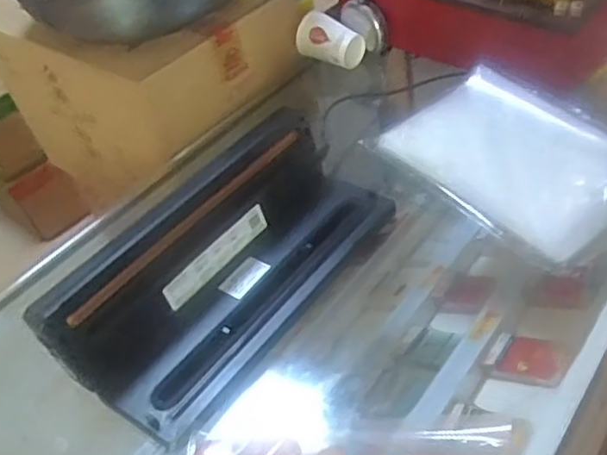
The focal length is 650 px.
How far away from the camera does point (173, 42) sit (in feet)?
2.901

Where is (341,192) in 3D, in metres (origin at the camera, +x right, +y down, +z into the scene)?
(0.050, -0.043, 0.795)

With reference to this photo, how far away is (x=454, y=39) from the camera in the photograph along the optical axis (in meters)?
0.885

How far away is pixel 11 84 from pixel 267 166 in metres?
0.604

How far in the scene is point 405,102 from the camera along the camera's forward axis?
986mm

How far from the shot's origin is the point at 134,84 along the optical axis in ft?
2.800

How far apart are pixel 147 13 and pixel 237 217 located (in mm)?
321

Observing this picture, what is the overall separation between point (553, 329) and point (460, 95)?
1.069 ft

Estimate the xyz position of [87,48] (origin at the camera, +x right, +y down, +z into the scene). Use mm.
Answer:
(-263, -227, 875)

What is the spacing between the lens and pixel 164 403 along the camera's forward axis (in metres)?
0.620

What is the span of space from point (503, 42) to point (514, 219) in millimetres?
279

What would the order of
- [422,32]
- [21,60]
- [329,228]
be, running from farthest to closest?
1. [21,60]
2. [422,32]
3. [329,228]

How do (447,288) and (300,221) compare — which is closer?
(300,221)

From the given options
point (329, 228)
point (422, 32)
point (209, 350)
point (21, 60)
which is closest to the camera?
point (209, 350)

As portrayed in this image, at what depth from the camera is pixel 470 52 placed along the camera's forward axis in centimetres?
89.1

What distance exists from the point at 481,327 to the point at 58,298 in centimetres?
47.7

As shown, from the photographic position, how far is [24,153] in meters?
2.021

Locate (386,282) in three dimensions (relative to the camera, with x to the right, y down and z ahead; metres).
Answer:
(0.137, 0.087, 1.032)

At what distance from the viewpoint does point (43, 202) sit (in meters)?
2.177

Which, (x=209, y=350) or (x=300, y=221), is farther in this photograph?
(x=300, y=221)

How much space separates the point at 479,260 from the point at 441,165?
266 millimetres

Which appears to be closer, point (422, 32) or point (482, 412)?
point (482, 412)

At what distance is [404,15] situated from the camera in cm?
91.4
